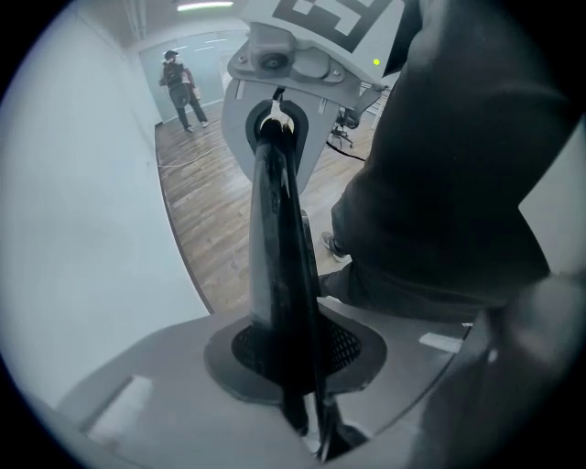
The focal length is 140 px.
### Is the point at [212, 284] nearer to the point the photo was taken from than the point at [223, 183]?
1) Yes
2) No
1

### the depth at the point at [241, 246]?
1) 0.68m
2) 1.02m
2

### What distance is the point at [341, 145] from the camera at?
1) 0.88m
2) 0.19m
3) 0.41m
4) 1.90m
4

### How far away from the viewer does the point at [205, 179] sit?
1) 1.35m
2) 0.88m
3) 2.06m
1

### Report the depth value at the point at [209, 129].
1) 1.25m
2) 0.77m
3) 2.02m
3

### What is the distance between the camera and the point at [203, 290]?
1) 0.84m
2) 1.60m
3) 3.06m
1

### dist the point at [212, 284] to the point at [223, 183]?
1) 1.01m
2) 2.02m
1

